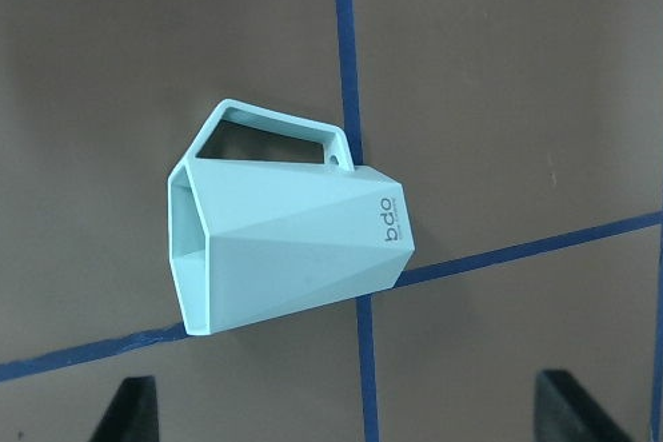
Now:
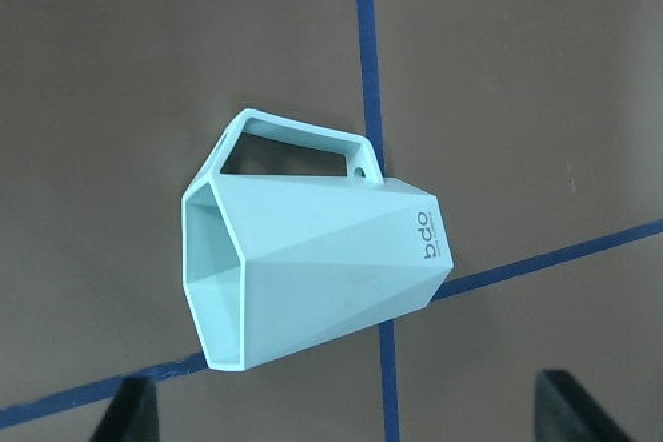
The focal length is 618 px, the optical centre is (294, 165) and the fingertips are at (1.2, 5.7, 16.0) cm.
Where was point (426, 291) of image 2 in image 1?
[388, 272]
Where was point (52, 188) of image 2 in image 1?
[51, 167]
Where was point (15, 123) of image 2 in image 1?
[18, 108]
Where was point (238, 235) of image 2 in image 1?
[204, 213]
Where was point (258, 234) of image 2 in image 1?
[224, 212]
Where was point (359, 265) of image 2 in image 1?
[317, 245]
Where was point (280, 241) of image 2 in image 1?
[245, 219]
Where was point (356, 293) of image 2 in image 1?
[317, 270]
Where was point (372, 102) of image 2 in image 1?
[351, 95]
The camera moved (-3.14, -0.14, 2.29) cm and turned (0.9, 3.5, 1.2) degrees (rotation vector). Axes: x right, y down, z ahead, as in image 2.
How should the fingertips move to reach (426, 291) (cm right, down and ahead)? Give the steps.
Match in image 1: (388, 272)
Lens distortion: small
Without the rotation = (388, 272) rotated by (-0.9, -3.5, -1.2) degrees = (352, 280)
Disparity in x = 352 - 426 = -74 px
Pixels from centre = 352 - 294 = 58 px
Depth = (focal length * move right - pixels from centre * move ahead) / disparity = (618 * (-3.14) - 58 * 2.29) / (-74) = (-1940.52 - 132.82) / (-74) = -2073.34 / (-74) = 28.0 cm
Right of the camera = (x - centre x) * depth / focal length = (426 - 294) * 28.0 / 618 = 6.0 cm
Down from the camera = (y - centre y) * depth / focal length = (291 - 165) * 28.0 / 618 = 5.7 cm
From the fingertips = (right, down, depth) - fingertips = (6.0, 5.7, 28.0) - (1.2, 5.7, 16.0) = (4.8, 0.0, 12.0) cm
Between the fingers? no
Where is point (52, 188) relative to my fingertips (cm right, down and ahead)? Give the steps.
Match in image 1: (51, 167)
Lens distortion: small
Without the rotation = (51, 167) rotated by (-0.9, -3.5, -1.2) degrees = (6, 183)
Disparity in x = 6 - 52 = -46 px
Pixels from centre = 6 - 294 = -288 px
Depth = (focal length * move right - pixels from centre * move ahead) / disparity = (618 * (-3.14) - (-288) * 2.29) / (-46) = (-1940.52 - (-659.52)) / (-46) = -1281 / (-46) = 27.8 cm
Right of the camera = (x - centre x) * depth / focal length = (52 - 294) * 27.8 / 618 = -10.9 cm
Down from the camera = (y - centre y) * depth / focal length = (188 - 165) * 27.8 / 618 = 1.0 cm
From the fingertips = (right, down, depth) - fingertips = (-10.9, 1.0, 27.8) - (1.2, 5.7, 16.0) = (-12.1, -4.7, 11.8) cm
Between the fingers? no
